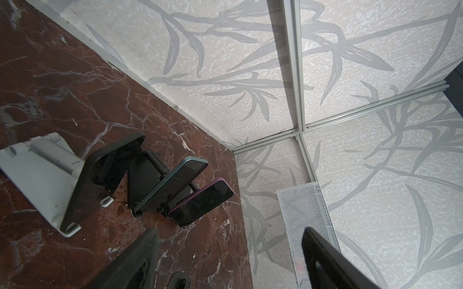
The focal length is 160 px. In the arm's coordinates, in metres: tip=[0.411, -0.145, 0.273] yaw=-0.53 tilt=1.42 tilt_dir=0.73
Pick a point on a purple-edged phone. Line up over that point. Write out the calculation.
Purple-edged phone: pixel (200, 203)
Spot straight below the gripper: (12, 274)
Offset right in the image ≈ 0.200 m
Offset up in the image ≈ 0.138 m
Image right, in the arm's axes = (cos(yaw), sin(yaw)) = (cos(-0.53), sin(-0.53)) = (0.863, -0.506)
Image up, in the arm's axes = (-sin(yaw), cos(yaw)) = (0.506, 0.863)
Move = offset right × image right + offset up × image up = 0.200 × (0.863, -0.506) + 0.138 × (0.506, 0.863) = (0.242, 0.018) m
New position = tip + move = (0.411, -0.145) + (0.242, 0.018) = (0.653, -0.127) m
Length of the move = √(0.242² + 0.018²) = 0.243 m
Already lined up (within 0.02 m)? 0.243 ≥ 0.02, so no
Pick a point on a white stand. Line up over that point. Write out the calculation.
White stand: pixel (41, 164)
Spot straight below the gripper: (12, 274)
Offset right in the image ≈ -0.049 m, after correcting for the viewing angle (in raw pixels, the point is right of the landing spot)
Offset up in the image ≈ 0.096 m
Image right, in the arm's axes = (cos(yaw), sin(yaw)) = (cos(-0.53), sin(-0.53)) = (0.863, -0.506)
Image up, in the arm's axes = (-sin(yaw), cos(yaw)) = (0.506, 0.863)
Move = offset right × image right + offset up × image up = -0.049 × (0.863, -0.506) + 0.096 × (0.506, 0.863) = (0.006, 0.108) m
New position = tip + move = (0.411, -0.145) + (0.006, 0.108) = (0.417, -0.037) m
Length of the move = √(0.006² + 0.108²) = 0.108 m
Already lined up (within 0.02 m)? 0.108 ≥ 0.02, so no
